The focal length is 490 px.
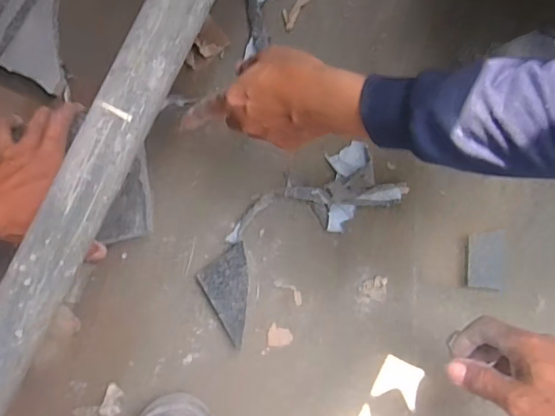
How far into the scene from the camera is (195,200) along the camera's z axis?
624 mm

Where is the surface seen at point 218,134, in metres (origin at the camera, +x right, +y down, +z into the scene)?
(-0.071, -0.092, 0.613)

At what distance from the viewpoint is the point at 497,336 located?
426 millimetres

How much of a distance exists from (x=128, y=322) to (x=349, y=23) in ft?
1.54

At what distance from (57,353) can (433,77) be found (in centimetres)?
54.5

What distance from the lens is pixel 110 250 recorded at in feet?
2.07

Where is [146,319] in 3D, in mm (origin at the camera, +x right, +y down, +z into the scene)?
(-160, 138, 629)

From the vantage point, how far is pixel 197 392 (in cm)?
60.9

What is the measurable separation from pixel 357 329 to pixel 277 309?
0.10 m

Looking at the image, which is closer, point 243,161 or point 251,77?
point 251,77

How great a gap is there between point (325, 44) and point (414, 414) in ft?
1.56

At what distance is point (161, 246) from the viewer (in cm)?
63.0

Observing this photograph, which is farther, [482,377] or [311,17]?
[311,17]

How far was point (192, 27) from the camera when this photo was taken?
1.358 ft

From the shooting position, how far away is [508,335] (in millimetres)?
415

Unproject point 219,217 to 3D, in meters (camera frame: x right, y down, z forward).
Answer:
(-0.071, 0.011, 0.621)

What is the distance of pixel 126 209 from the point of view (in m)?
0.57

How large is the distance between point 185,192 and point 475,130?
0.40 m

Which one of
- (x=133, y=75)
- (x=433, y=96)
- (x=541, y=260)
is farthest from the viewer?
(x=541, y=260)

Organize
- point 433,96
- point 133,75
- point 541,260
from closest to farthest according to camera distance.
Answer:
1. point 433,96
2. point 133,75
3. point 541,260

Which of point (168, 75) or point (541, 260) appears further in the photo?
point (541, 260)

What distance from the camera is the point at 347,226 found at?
60.2 cm

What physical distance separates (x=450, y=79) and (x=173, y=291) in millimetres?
437
